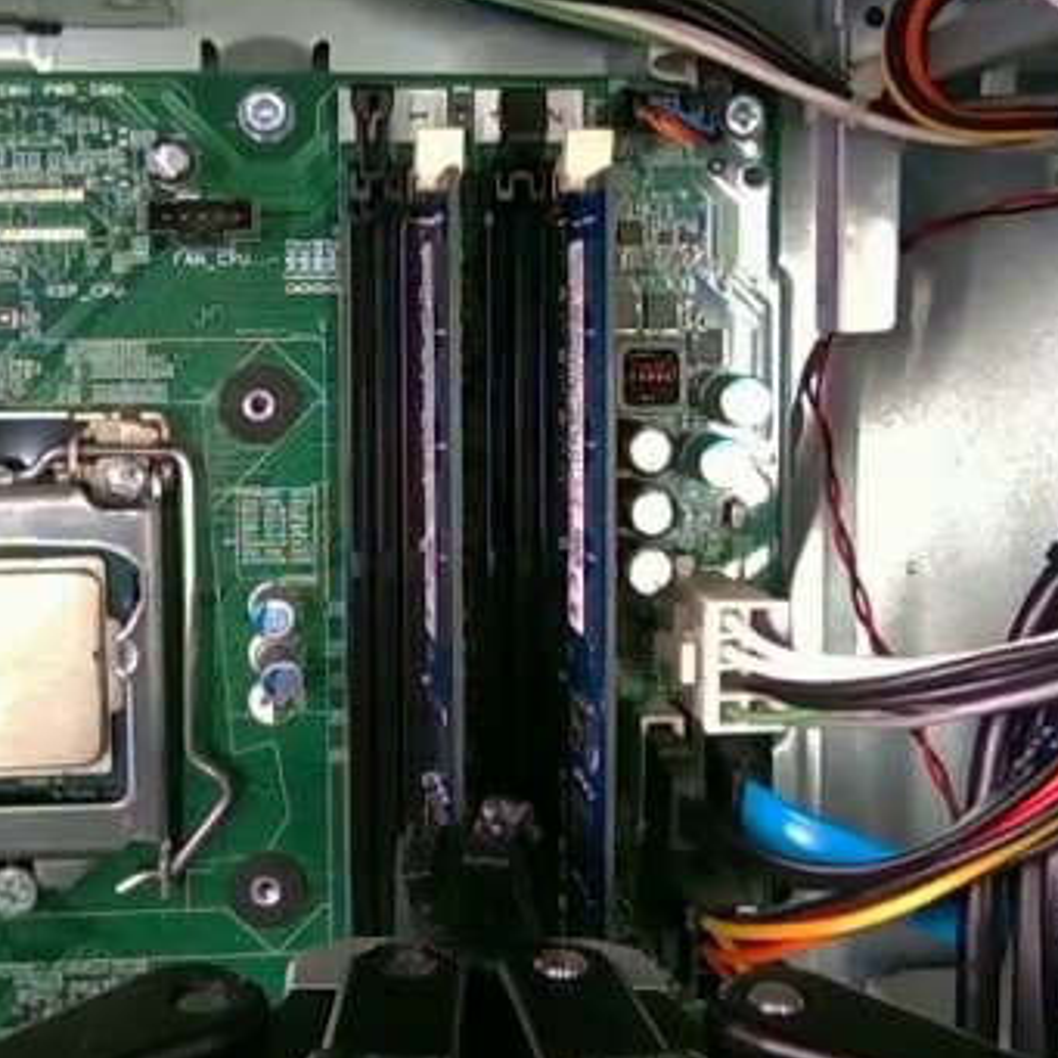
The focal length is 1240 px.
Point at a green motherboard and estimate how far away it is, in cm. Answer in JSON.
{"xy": [48, 228], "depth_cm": 18.4}
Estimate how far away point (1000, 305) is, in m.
0.212
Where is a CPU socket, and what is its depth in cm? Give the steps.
Pixel: (4, 674)
Opposite edges: (1, 414), (1, 860)
Size in pixels = 860 - 414 = 446 px
True size ≈ 6.7 cm
Depth = focal length * true size / size in pixels = 1240 * 6.7 / 446 = 18.6 cm
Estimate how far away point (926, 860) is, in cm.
14.9
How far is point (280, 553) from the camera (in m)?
0.189
